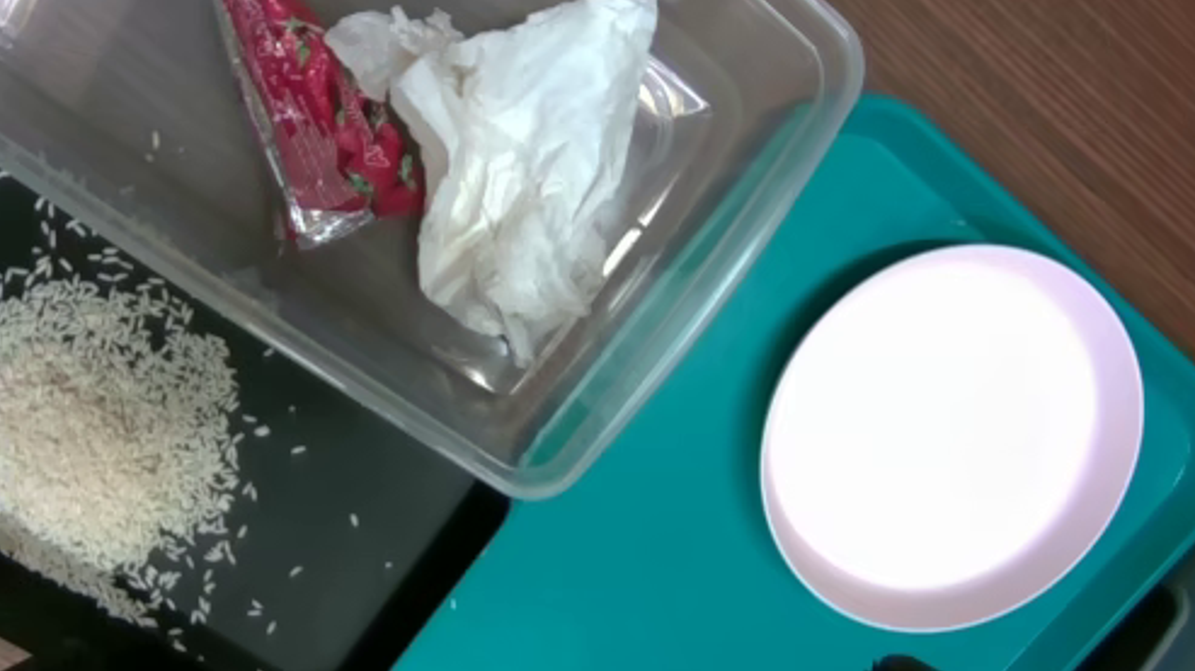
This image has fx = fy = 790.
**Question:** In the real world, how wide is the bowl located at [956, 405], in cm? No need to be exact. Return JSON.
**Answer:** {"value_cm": 19}

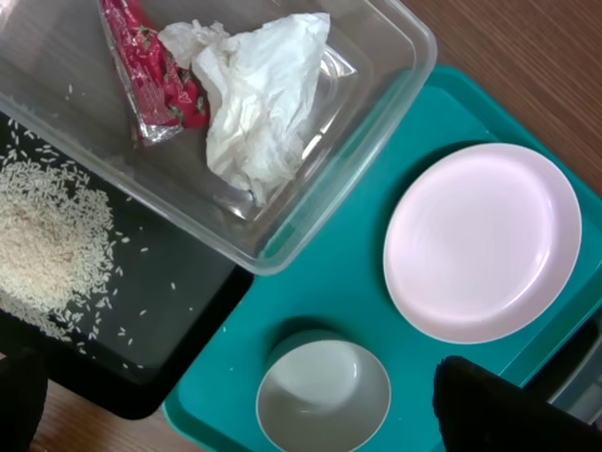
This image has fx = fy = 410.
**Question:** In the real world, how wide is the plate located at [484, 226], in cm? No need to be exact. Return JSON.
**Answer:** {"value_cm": 19}

